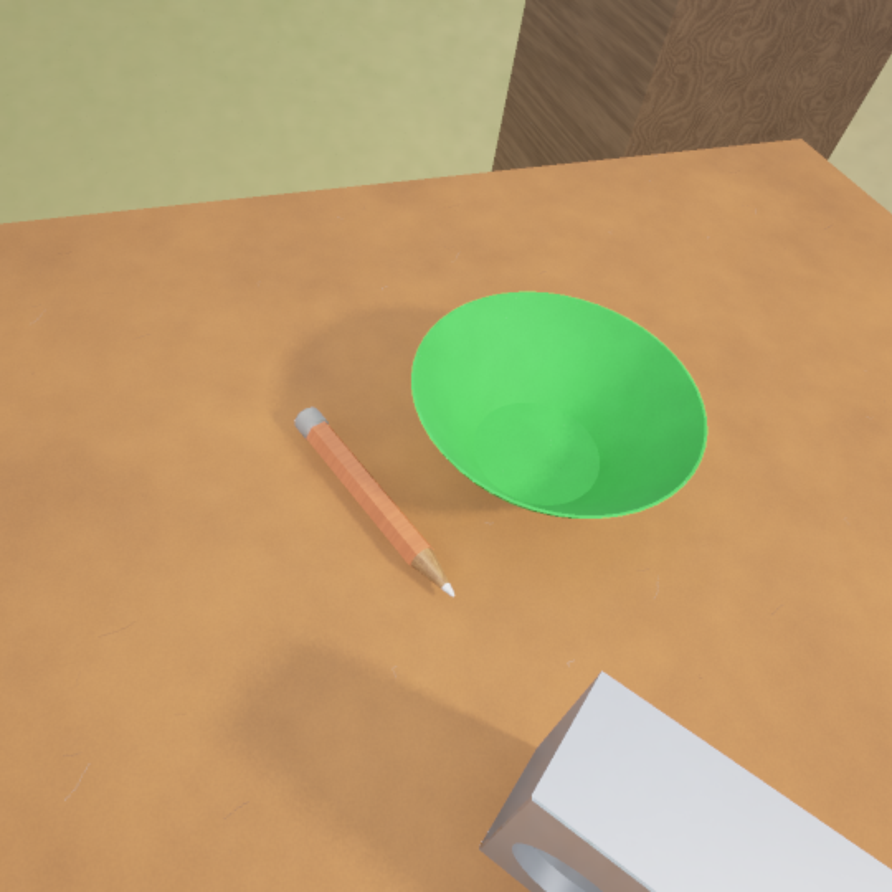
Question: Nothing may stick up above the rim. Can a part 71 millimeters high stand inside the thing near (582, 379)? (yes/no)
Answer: No

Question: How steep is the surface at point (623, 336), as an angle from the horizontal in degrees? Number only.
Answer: 57

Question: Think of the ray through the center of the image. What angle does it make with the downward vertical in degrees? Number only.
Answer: 39

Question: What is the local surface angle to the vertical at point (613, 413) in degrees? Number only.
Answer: 39

